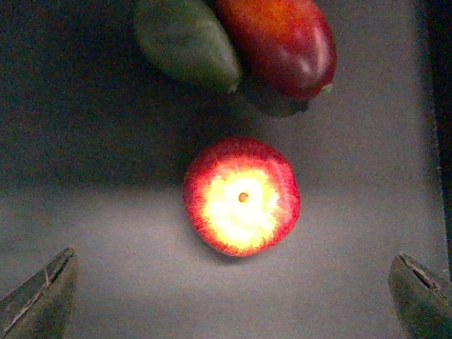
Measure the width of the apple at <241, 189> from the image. Approx. 0.071 meters
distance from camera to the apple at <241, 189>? Approx. 0.233 meters
